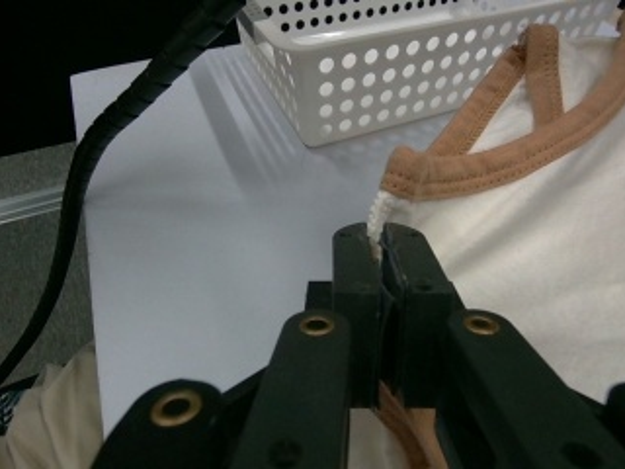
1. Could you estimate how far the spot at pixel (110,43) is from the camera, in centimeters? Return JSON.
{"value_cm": 94.6}
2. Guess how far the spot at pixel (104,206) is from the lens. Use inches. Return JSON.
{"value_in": 10.2}
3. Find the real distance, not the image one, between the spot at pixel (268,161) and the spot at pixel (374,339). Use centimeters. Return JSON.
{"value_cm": 21.5}
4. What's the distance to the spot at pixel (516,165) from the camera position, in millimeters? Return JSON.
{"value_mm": 176}
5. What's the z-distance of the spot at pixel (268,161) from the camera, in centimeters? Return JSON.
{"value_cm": 28.0}
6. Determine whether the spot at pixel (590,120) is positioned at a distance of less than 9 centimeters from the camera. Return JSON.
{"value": false}
